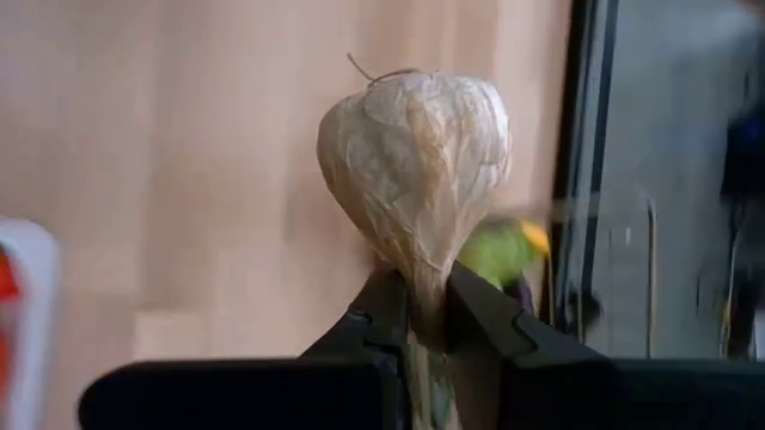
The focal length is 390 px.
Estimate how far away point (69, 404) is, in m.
0.246
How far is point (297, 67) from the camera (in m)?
0.301
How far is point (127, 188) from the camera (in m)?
0.254
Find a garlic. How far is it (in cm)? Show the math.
Location: (415, 179)
Opposite edges: (365, 236), (508, 143)
Size in the image = sqrt((508 - 365)^2 + (236 - 143)^2) = 171 px
Physical size: about 4.2 cm
Depth = focal length * physical size / size in the image = 390 * 4.2 / 171 = 9.6 cm
